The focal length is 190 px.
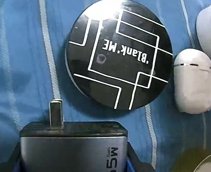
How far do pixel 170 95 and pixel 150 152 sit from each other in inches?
2.42

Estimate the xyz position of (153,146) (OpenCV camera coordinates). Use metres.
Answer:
(0.050, 0.059, 0.179)

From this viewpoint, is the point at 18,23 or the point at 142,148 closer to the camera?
the point at 18,23

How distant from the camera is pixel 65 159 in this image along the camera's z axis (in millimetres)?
95

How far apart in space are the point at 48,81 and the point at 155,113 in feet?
0.347

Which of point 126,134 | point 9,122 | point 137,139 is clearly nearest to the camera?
point 126,134

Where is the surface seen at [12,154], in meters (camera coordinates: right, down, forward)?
(-0.052, 0.040, 0.094)

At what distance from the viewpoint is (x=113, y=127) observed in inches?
4.34

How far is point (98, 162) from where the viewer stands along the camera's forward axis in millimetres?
98

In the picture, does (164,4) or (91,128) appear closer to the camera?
(91,128)

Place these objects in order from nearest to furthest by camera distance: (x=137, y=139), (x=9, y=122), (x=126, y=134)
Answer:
(x=126, y=134)
(x=9, y=122)
(x=137, y=139)

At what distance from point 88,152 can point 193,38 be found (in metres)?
0.178

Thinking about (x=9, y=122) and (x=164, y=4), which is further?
(x=164, y=4)

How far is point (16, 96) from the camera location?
0.468 ft

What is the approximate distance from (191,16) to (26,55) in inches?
7.45

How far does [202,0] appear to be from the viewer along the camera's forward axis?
20.9cm

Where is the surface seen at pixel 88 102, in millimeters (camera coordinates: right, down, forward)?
(-15, 14, 161)

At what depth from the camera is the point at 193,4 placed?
0.203 metres

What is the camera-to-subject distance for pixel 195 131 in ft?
0.649

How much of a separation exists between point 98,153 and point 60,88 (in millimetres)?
75

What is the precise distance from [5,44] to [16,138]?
3.17 inches

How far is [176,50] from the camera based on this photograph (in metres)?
0.190

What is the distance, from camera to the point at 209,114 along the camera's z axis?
0.677ft
